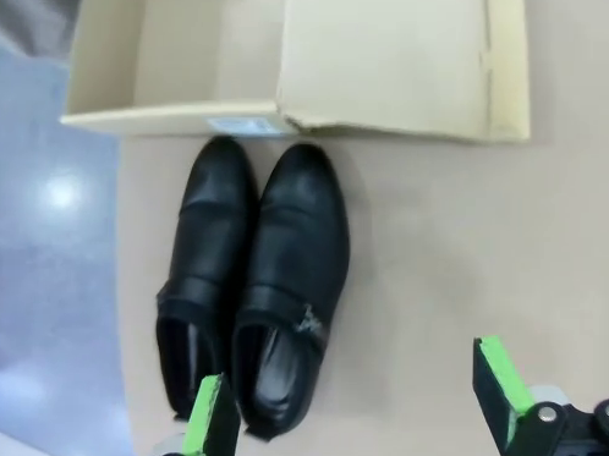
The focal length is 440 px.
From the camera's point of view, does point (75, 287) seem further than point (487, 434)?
Yes

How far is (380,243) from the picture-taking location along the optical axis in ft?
1.38

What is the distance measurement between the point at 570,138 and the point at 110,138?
1.48 m

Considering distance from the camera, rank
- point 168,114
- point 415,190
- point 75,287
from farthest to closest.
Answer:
point 75,287 > point 415,190 > point 168,114

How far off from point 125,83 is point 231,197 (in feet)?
0.63

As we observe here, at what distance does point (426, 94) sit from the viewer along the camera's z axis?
36.7 cm

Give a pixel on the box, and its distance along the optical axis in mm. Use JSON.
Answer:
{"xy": [192, 40], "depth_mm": 454}

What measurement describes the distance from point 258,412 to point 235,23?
398mm

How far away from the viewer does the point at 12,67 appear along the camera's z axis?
1587 mm

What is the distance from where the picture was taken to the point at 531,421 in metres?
0.08

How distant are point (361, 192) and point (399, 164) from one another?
0.150 feet

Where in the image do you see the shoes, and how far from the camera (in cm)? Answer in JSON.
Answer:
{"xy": [254, 279], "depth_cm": 37.8}

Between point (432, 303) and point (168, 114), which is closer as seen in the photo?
point (168, 114)

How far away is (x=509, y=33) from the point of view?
364mm

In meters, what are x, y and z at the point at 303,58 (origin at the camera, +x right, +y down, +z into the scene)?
(-0.001, -0.129, 0.319)

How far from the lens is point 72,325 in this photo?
156.4 centimetres

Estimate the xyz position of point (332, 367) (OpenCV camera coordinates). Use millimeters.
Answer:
(27, 143, 438)

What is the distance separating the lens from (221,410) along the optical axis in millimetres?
119

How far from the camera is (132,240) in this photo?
18.90 inches
